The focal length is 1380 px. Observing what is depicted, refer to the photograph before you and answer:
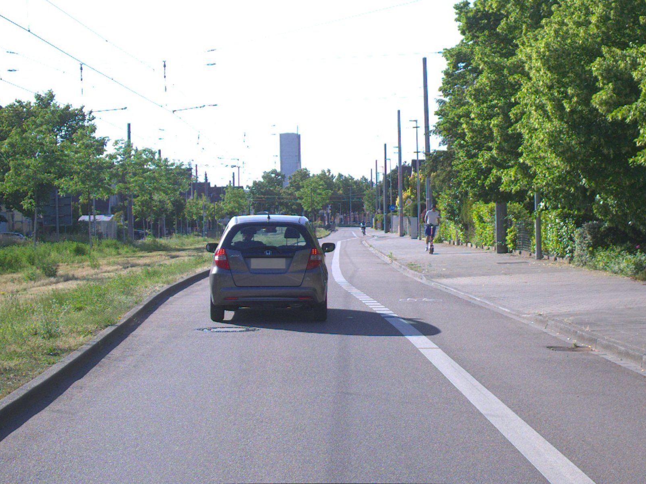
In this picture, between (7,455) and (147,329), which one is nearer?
(7,455)

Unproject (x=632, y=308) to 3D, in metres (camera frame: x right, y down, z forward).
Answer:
(4.72, 1.01, 21.08)

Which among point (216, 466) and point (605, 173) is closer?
point (216, 466)

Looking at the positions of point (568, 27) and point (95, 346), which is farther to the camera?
point (568, 27)

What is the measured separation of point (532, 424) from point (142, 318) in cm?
943

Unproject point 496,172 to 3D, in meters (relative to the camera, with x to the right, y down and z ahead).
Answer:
(5.64, -2.24, 45.04)

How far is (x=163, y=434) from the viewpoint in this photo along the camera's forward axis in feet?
31.3

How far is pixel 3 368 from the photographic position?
12158 mm

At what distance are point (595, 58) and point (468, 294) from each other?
640 centimetres

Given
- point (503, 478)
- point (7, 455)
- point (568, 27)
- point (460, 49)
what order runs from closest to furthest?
point (503, 478) < point (7, 455) < point (568, 27) < point (460, 49)

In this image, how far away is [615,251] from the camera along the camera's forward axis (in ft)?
109

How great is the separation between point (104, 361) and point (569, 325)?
6.63m

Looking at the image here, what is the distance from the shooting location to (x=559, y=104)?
30024mm

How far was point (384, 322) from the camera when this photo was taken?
19636mm

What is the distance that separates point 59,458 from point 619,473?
339cm

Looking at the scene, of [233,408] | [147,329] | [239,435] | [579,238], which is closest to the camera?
[239,435]

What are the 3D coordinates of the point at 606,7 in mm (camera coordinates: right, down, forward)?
(5970, -4914, 29158)

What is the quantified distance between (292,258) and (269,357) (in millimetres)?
3841

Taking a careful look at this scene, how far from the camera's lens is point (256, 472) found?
8193 mm

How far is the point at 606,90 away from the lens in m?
29.1

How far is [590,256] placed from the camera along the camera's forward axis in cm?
3569

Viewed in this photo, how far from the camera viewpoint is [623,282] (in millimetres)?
28703

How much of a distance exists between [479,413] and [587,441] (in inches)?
58.4
